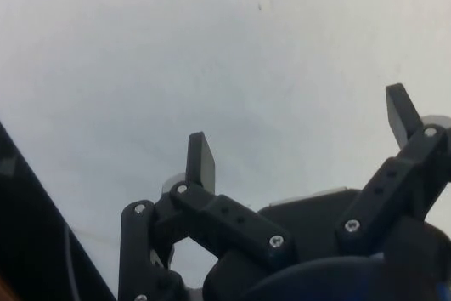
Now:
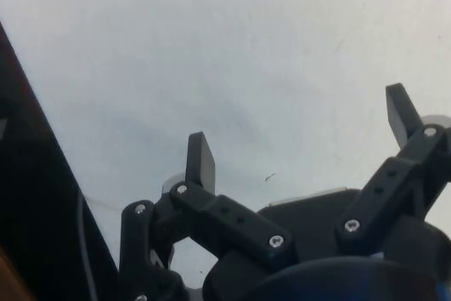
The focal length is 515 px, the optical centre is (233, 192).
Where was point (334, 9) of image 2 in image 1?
[279, 58]
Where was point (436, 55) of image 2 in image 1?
[380, 90]
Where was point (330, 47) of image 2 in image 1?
[281, 90]
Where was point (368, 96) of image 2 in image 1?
[323, 130]
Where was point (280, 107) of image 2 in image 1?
[245, 146]
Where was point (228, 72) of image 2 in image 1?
[191, 119]
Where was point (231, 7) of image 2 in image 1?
[185, 62]
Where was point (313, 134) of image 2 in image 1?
[279, 167]
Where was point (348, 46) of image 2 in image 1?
[298, 88]
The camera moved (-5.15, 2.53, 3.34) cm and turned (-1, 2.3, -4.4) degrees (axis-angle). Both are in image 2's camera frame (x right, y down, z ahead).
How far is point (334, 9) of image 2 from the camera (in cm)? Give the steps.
Same point in image 1: (279, 58)
Lens distortion: small
Without the rotation = (279, 58) rotated by (1, -2.3, 4.4) degrees = (269, 52)
Disparity in x = 269 − 334 = -65 px
Pixels from centre = 269 − 233 = 36 px
Depth = (focal length × move right − pixels from centre × move ahead) ÷ disparity = (515 × (-5.15) − 36 × 3.34) ÷ (-65) = (-2652.25 − 120.24) ÷ (-65) = -2772.49 ÷ (-65) = 42.7 cm
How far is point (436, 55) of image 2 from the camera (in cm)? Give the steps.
Same point in image 1: (380, 90)
Lens distortion: small
Without the rotation = (380, 90) rotated by (1, -2.3, 4.4) degrees = (366, 93)
Disparity in x = 366 − 436 = -70 px
Pixels from centre = 366 − 233 = 133 px
Depth = (focal length × move right − pixels from centre × move ahead) ÷ disparity = (515 × (-5.15) − 133 × 3.34) ÷ (-70) = (-2652.25 − 444.22) ÷ (-70) = -3096.47 ÷ (-70) = 44.2 cm
